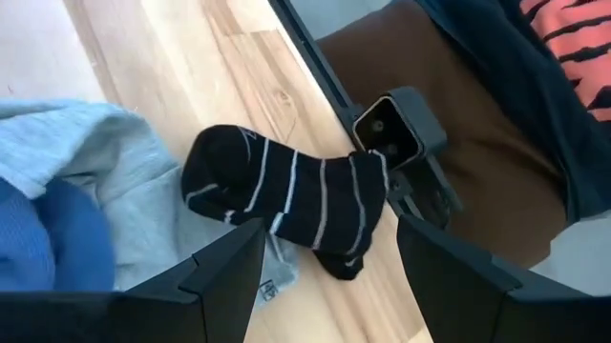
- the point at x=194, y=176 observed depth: 0.154 m
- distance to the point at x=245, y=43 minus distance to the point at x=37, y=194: 0.113 m
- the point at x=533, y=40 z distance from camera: 0.404 m
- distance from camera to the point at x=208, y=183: 0.153 m
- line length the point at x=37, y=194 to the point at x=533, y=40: 0.527 m
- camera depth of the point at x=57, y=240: 0.124 m
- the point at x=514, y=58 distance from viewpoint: 0.401 m
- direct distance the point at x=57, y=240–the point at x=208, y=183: 0.064 m
